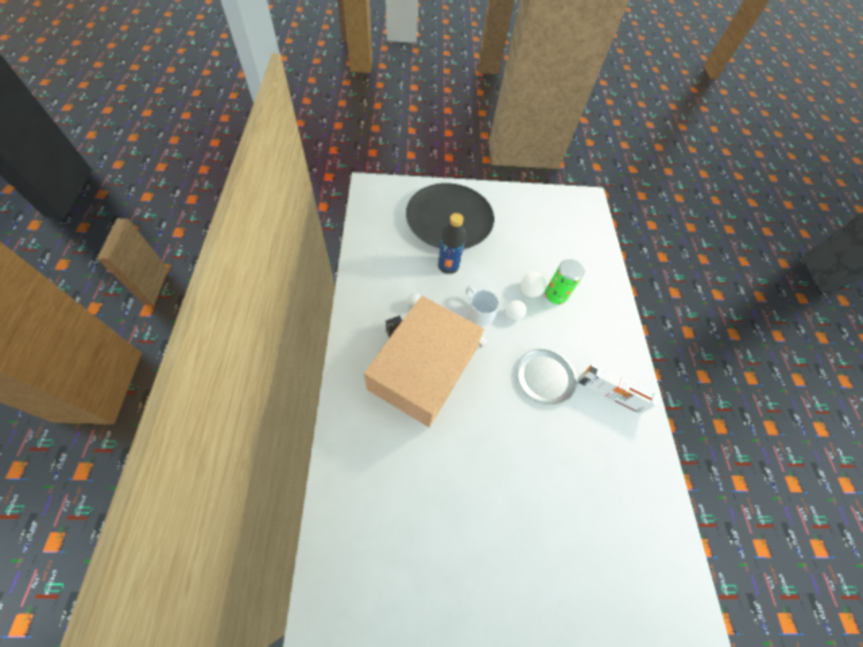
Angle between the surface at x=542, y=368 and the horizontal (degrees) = 0
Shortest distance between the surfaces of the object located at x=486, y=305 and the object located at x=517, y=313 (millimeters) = 24
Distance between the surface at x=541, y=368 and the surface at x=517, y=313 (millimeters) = 149
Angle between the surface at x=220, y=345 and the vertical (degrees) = 0
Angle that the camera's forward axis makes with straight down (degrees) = 30
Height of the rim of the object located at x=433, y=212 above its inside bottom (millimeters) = 18
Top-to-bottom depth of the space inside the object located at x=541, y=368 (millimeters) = 8
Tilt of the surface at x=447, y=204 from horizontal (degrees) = 0
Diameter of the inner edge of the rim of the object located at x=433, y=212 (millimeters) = 260
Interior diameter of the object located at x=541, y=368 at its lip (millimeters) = 143
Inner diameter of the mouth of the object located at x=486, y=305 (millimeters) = 69
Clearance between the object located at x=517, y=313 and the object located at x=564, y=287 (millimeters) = 85
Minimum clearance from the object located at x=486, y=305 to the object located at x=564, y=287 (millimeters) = 154
